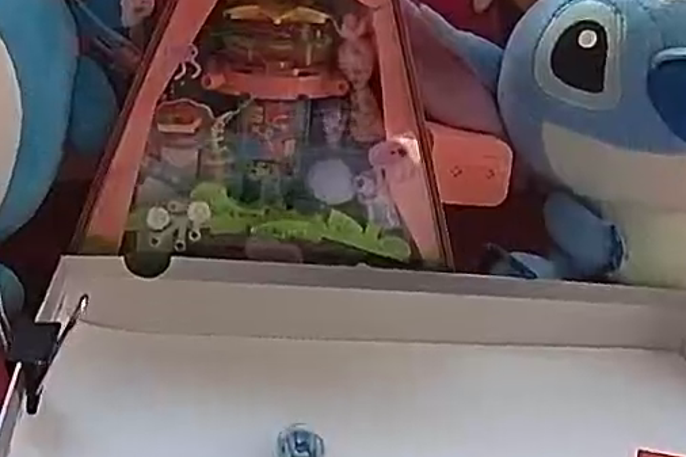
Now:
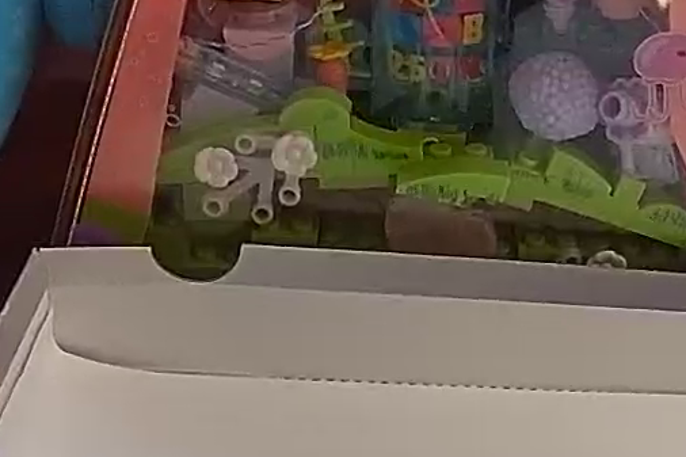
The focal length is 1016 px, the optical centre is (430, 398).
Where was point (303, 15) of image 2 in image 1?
[202, 142]
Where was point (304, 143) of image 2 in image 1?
[203, 206]
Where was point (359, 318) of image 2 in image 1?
[232, 296]
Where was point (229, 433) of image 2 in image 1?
[165, 350]
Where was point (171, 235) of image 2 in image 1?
[130, 257]
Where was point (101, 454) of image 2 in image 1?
[99, 355]
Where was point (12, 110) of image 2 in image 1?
[48, 185]
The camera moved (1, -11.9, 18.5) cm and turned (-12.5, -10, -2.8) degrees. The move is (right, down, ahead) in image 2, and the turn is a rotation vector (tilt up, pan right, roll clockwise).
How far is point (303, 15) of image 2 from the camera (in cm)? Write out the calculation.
In image 1: (202, 142)
Lens distortion: too large to triangulate
Estimated depth: about 21.0 cm
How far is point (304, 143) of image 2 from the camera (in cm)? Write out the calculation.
In image 1: (203, 206)
Lens distortion: too large to triangulate
Estimated depth: about 22.1 cm
